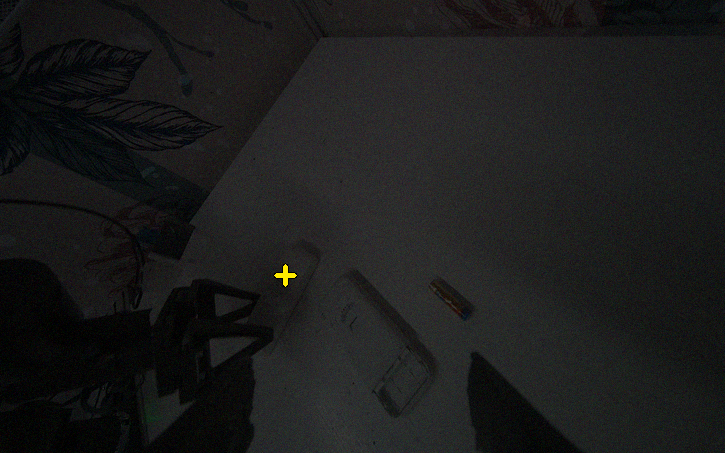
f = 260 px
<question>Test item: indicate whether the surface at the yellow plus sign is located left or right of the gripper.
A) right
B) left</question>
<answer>B) left</answer>
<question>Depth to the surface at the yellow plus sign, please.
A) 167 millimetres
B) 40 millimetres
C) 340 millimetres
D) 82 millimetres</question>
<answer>C) 340 millimetres</answer>
